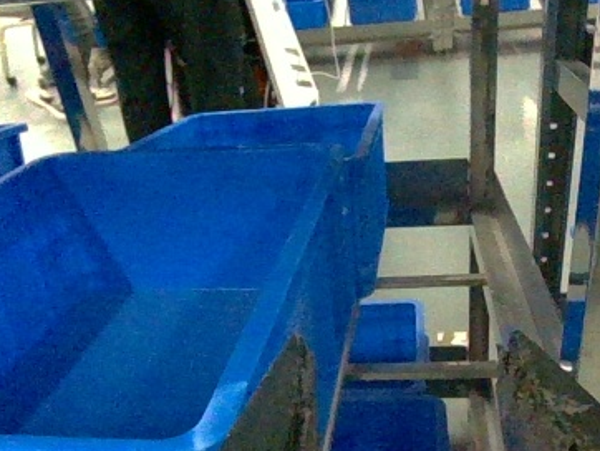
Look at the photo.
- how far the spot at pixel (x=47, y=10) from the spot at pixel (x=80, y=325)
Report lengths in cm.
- Approximately 57.9 cm.
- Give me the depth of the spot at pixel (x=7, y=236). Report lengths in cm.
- Approximately 64.8 cm.
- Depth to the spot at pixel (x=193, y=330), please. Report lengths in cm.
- Approximately 67.8 cm.
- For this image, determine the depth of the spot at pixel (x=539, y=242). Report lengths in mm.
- Approximately 1058 mm.
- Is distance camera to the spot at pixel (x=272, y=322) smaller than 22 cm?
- Nope.
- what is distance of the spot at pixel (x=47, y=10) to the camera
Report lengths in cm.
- Approximately 105.8 cm.
